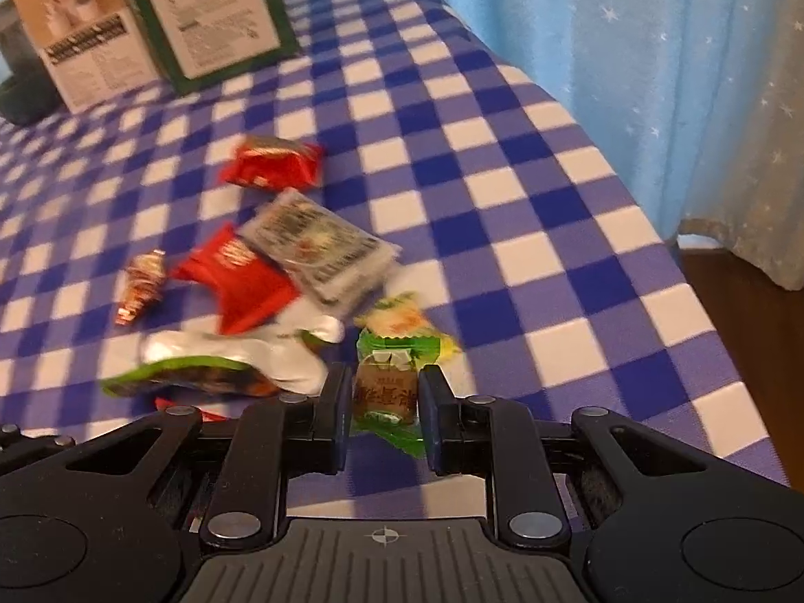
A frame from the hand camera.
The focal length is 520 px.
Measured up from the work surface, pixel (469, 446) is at ten centimetres.
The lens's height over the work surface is twenty centimetres.
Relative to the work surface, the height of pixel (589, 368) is zero centimetres.
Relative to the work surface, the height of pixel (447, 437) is ten centimetres.
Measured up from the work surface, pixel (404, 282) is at zero centimetres.
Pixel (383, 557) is thirteen centimetres above the work surface.
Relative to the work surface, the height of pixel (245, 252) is two centimetres.
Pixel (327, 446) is eleven centimetres above the work surface.
